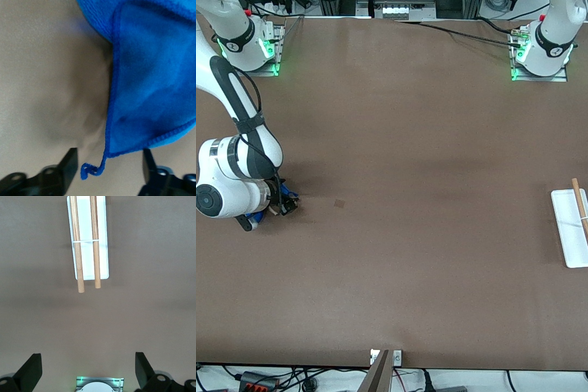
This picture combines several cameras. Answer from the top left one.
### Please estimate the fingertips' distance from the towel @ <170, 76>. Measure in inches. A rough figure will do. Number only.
4

